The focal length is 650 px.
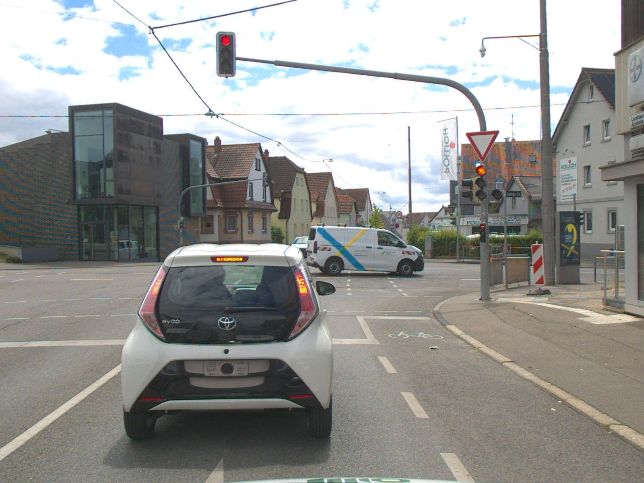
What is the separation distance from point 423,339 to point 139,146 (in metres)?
37.5

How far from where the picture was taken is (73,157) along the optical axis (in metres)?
42.5

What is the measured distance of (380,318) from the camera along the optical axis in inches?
506

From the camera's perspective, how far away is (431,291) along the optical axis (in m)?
20.3

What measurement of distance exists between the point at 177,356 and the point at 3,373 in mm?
3956

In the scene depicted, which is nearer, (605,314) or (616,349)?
(616,349)

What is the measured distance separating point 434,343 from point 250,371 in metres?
5.75

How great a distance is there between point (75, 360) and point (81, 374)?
0.91 meters

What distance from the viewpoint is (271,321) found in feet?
16.0

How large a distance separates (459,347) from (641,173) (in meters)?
4.25

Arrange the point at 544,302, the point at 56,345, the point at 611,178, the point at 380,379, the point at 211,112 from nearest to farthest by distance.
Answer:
1. the point at 380,379
2. the point at 56,345
3. the point at 611,178
4. the point at 544,302
5. the point at 211,112

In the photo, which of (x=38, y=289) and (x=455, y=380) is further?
(x=38, y=289)

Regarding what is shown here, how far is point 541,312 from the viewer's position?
12.4 metres

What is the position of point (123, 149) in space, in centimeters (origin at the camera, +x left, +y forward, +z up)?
(1285, 4214, 570)

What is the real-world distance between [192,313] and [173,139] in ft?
160

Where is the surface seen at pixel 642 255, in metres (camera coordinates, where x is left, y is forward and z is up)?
(-5.58, 11.28, -0.23)

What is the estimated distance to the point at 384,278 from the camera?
26.0 metres

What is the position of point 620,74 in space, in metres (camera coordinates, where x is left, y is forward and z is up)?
(-5.40, 11.70, 2.87)

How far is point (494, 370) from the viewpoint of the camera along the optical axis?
797 centimetres

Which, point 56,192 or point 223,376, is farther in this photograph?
point 56,192

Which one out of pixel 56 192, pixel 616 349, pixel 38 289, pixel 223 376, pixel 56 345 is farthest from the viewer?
pixel 56 192

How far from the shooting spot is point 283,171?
77915 millimetres

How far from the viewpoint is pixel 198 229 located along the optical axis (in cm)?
5366
